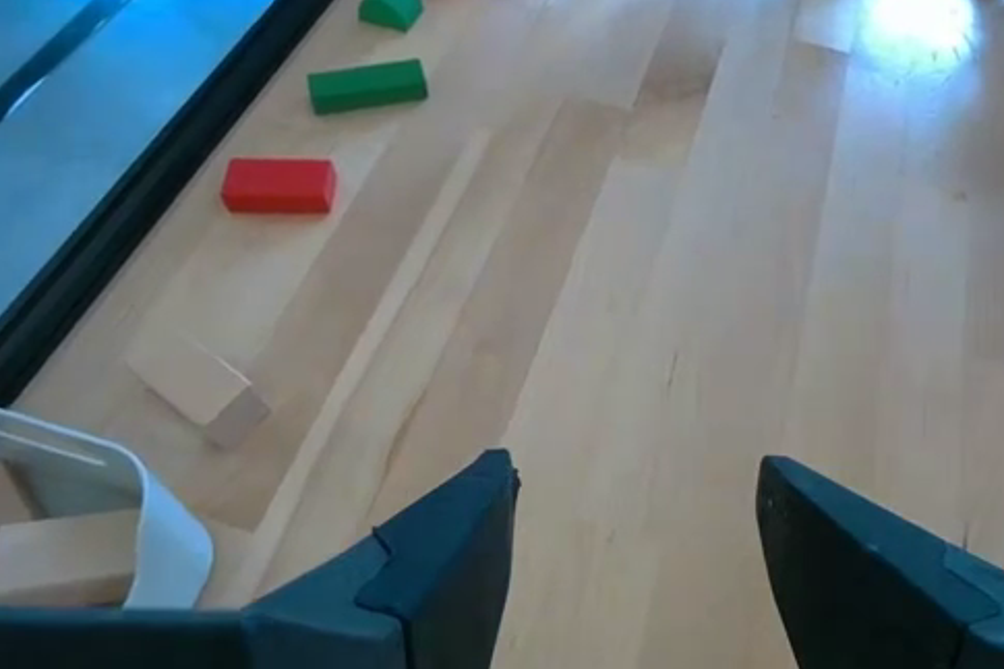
Looking from the camera, where would a wedge on the green block at 386,83 stop it from drifting sideways into the plain tan wooden block at 183,371, left or right? Left
With left and right reversed by mistake, which of the green block at 386,83 or the plain tan wooden block at 183,371 would be picked as 'the one on the right'? The plain tan wooden block
If you swept your eyes up from the bottom edge of the picture, which of the plain tan wooden block at 183,371 or the red block at 274,185 would you come to first? The plain tan wooden block
